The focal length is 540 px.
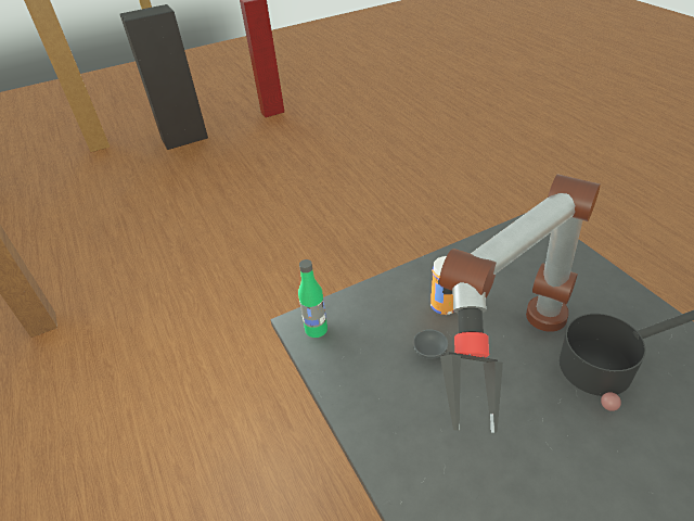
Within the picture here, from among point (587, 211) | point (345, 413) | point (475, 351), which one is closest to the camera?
point (475, 351)

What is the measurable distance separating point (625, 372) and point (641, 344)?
100 mm

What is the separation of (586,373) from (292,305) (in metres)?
1.513

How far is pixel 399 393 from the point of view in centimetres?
126.0

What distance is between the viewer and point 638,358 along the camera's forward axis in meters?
1.218

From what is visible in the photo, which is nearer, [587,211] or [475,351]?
[475,351]

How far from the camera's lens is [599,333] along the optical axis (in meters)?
1.307

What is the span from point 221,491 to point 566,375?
1.226m

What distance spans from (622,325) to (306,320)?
2.491ft

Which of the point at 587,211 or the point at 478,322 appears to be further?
the point at 587,211

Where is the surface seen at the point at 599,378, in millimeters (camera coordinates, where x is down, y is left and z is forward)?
(259, -554, 1175)

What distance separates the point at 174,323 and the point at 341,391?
140.0 centimetres

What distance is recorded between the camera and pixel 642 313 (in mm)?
1385

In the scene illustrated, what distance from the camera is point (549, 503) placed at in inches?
41.16

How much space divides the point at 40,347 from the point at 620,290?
230.8 cm

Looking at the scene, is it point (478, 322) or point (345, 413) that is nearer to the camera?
point (478, 322)

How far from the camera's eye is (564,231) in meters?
1.133

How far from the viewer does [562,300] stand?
1.287 m

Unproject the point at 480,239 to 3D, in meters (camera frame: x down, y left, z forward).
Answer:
(-0.065, -0.411, 1.652)

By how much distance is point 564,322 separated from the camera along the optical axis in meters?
1.351

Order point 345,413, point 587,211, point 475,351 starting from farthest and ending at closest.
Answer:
point 345,413
point 587,211
point 475,351

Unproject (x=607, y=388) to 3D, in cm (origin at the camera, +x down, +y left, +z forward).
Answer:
(28.4, -58.0, 118.9)

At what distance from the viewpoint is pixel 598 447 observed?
112.2 centimetres
